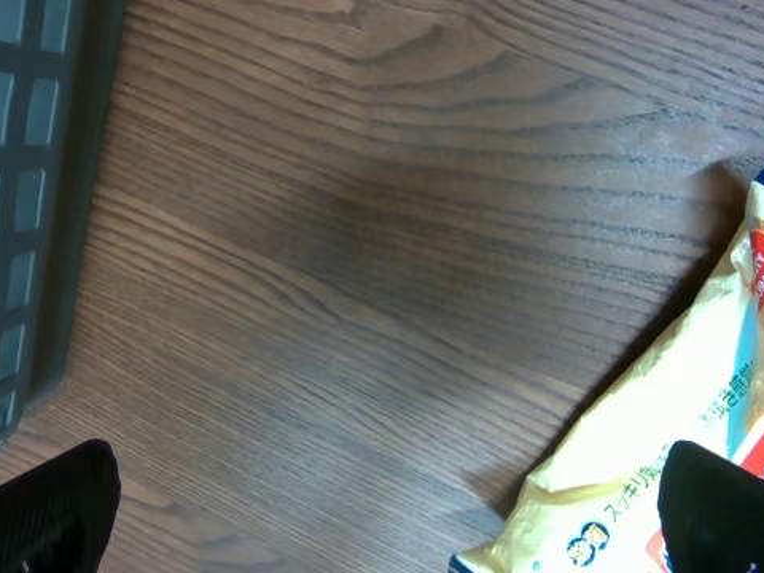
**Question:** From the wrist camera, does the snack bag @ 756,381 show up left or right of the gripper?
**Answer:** It's right for the snack bag @ 756,381.

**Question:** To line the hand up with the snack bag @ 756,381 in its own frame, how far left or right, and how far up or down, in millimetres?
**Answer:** The gripper should go 135 millimetres right and 37 millimetres down.

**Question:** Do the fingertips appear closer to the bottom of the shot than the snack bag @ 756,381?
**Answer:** Yes.

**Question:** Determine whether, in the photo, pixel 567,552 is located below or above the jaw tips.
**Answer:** Pixel 567,552 appears below the jaw tips in the photo.

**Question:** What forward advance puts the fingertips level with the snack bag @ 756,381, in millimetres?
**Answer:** About 78 millimetres along the axis.

